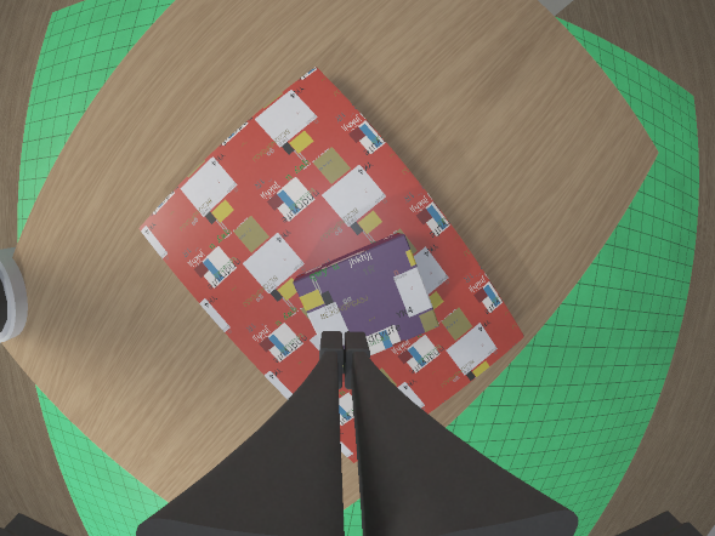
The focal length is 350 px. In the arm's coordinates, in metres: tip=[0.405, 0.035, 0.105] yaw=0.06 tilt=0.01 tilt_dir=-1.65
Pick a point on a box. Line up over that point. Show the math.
Box: at (369, 295)
Where the gripper would land: (340, 315)
Error right in the picture ≈ 0.016 m
Error up in the picture ≈ 0.012 m
Picture right, in the arm's axes = (cos(yaw), sin(yaw)) = (cos(0.06), sin(0.06)) = (0.998, 0.060)
Picture up, in the arm's axes = (-sin(yaw), cos(yaw)) = (-0.060, 0.998)
Move = error right × picture right + error up × picture up = 0.016 × (0.998, 0.060) + 0.012 × (-0.060, 0.998) = (0.015, 0.013) m
New position = tip + move = (0.405, 0.035) + (0.015, 0.013) = (0.420, 0.048) m
Distance to move = √(0.015² + 0.013²) = 0.01985 m
Lined up to begin with (within 0.02 m)? 0.01985 < 0.02, so yes
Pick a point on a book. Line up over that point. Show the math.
Book: at (310, 217)
Where the gripper would land: (340, 315)
Error right in the picture ≈ -0.019 m
Error up in the picture ≈ 0.054 m
Picture right, in the arm's axes = (cos(yaw), sin(yaw)) = (cos(0.06), sin(0.06)) = (0.998, 0.060)
Picture up, in the arm's axes = (-sin(yaw), cos(yaw)) = (-0.060, 0.998)
Move = error right × picture right + error up × picture up = -0.019 × (0.998, 0.060) + 0.054 × (-0.060, 0.998) = (-0.022, 0.053) m
New position = tip + move = (0.405, 0.035) + (-0.022, 0.053) = (0.383, 0.088) m
Distance to move = √((-0.022)² + 0.053²) = 0.057 m
Lined up to begin with (within 0.02 m)? 0.057 ≥ 0.02, so no
